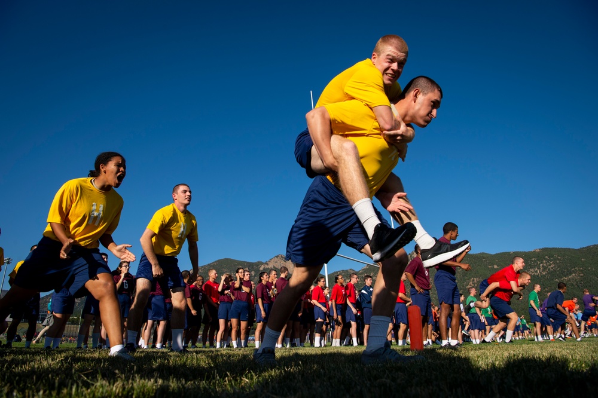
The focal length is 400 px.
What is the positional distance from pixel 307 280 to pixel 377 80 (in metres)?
1.88

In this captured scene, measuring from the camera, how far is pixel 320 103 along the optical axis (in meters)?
3.70

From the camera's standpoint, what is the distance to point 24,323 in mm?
51281

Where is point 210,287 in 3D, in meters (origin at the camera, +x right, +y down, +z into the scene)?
(-3.25, 3.25, 14.63)

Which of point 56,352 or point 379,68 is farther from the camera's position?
point 56,352

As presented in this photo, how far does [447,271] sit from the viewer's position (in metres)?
8.50

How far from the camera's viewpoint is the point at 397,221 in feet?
12.6

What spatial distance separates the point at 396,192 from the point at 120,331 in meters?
3.18

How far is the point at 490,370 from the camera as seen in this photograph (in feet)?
7.94

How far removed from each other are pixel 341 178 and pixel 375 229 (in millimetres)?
530

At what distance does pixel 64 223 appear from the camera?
4508mm

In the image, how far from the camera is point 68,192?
4.50 meters

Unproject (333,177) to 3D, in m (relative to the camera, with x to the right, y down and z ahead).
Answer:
(0.32, -0.20, 3.69)

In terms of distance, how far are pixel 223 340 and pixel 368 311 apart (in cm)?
496

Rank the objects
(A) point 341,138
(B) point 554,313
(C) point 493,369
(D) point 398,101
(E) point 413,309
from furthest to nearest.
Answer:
(B) point 554,313
(E) point 413,309
(D) point 398,101
(A) point 341,138
(C) point 493,369

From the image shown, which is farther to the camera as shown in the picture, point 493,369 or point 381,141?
point 381,141

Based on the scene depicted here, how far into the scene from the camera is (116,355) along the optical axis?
4.08 metres

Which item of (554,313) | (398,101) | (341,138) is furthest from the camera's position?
(554,313)

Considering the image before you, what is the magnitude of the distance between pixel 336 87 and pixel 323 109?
393 millimetres

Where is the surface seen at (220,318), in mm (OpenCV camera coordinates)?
(-2424, 3706, 12406)

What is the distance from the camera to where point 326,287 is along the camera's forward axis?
20.1 m

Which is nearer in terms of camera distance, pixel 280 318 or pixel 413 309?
pixel 280 318

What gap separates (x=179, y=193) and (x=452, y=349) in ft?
16.9
